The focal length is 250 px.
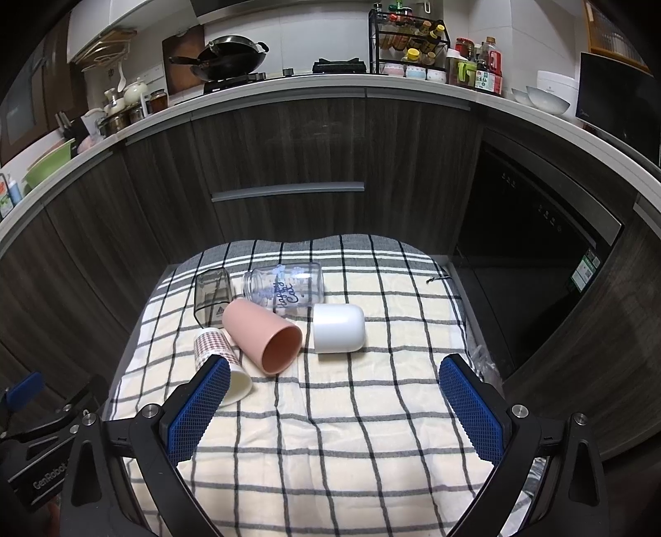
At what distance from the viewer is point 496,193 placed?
0.650m

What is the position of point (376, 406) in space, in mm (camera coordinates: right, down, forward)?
(54, 157, 293)

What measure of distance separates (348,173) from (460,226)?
52.6 cm

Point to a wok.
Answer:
(231, 58)

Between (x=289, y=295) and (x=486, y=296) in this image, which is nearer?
(x=289, y=295)

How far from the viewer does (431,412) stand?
0.278m

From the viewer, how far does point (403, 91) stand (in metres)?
0.612

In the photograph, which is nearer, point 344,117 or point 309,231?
point 344,117

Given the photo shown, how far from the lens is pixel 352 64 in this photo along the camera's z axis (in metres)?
0.692

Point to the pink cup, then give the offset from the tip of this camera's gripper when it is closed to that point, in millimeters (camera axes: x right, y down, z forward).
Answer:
(260, 335), offset (-89, 27, 166)

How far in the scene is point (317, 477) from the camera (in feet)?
0.753

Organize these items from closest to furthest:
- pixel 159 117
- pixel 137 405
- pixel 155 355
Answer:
pixel 137 405 → pixel 155 355 → pixel 159 117

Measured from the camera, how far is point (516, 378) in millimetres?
558

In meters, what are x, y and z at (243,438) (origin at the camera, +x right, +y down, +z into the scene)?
(-0.114, 0.196, 0.262)

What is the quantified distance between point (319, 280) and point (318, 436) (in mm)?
218

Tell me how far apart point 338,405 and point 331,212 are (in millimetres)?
781

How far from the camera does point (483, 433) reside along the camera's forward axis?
0.065m

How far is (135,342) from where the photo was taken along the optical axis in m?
0.840

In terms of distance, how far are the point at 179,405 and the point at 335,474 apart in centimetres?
24.7
